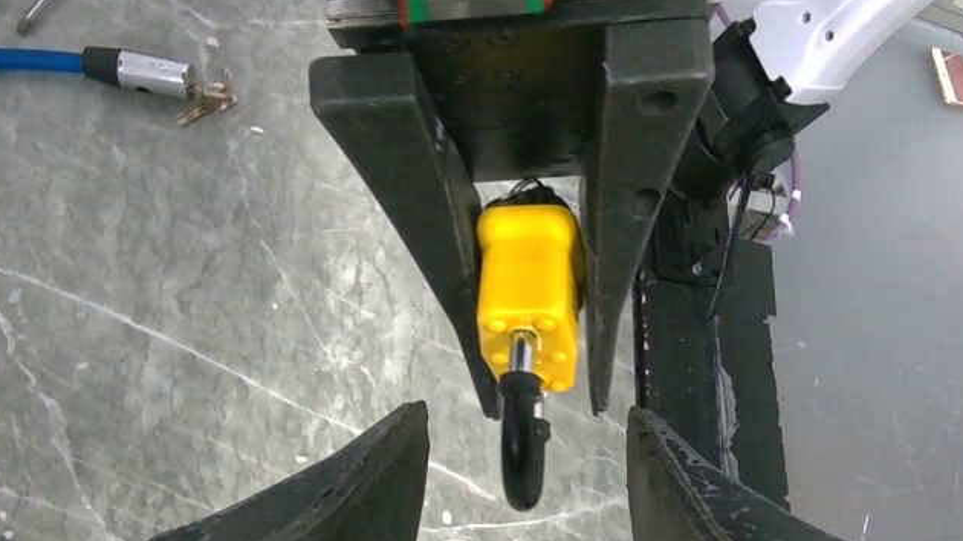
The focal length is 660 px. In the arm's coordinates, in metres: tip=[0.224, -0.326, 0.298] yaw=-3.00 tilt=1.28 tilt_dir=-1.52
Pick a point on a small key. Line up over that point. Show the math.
Small key: at (208, 103)
Spot straight below the gripper: (401, 532)
Error right in the image ≈ -0.157 m
Error up in the image ≈ 0.269 m
Image right, in the arm's axes = (cos(yaw), sin(yaw)) = (cos(-3.00), sin(-3.00)) = (-0.990, -0.141)
Image up, in the arm's axes = (-sin(yaw), cos(yaw)) = (0.141, -0.990)
Move = error right * image right + error up * image up = -0.157 * (-0.990, -0.141) + 0.269 * (0.141, -0.990) = (0.193, -0.244) m
New position = tip + move = (0.224, -0.326) + (0.193, -0.244) = (0.417, -0.570) m
Length of the move = sqrt(0.193^2 + (-0.244)^2) = 0.311 m
Already lined up (within 0.02 m)? 0.311 >= 0.02, so no
